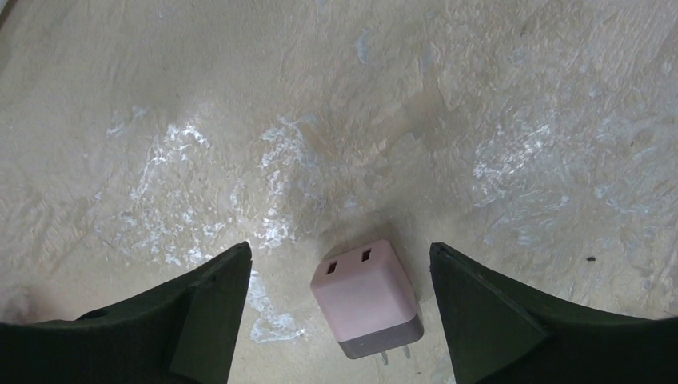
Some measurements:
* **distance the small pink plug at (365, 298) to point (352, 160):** 6.2 cm
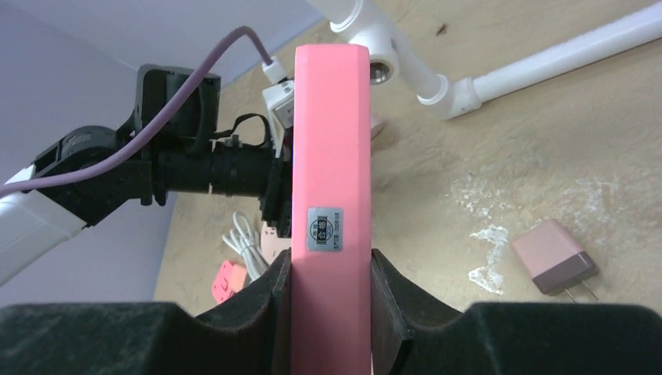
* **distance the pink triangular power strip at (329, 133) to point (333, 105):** 1.1 cm
